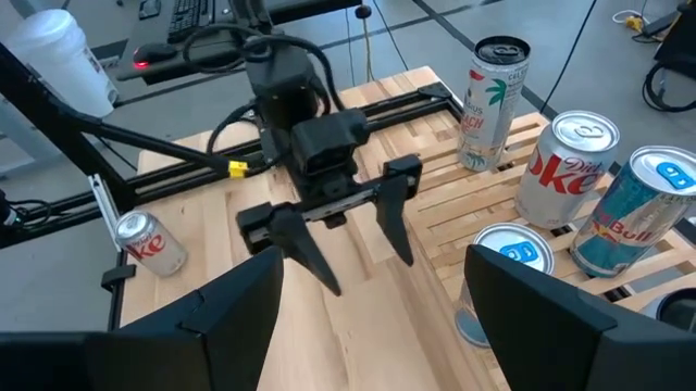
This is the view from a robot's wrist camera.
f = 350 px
In image terms, the vertical direction the blue Red Bull can @ (646, 201) must move to reach the black-topped can @ (501, 52) is up.
Decreasing the gripper's distance from the blue Red Bull can @ (646, 201) requires a lateral move to the right.
From the camera's view, the black-topped can @ (501, 52) is located, with respect to the hand, on the right.
The answer for where the silver can @ (573, 155) is vertically in the image relative to the black-topped can @ (501, 52) is down.
With respect to the silver can @ (573, 155), the fingertips show up on the left side of the frame.
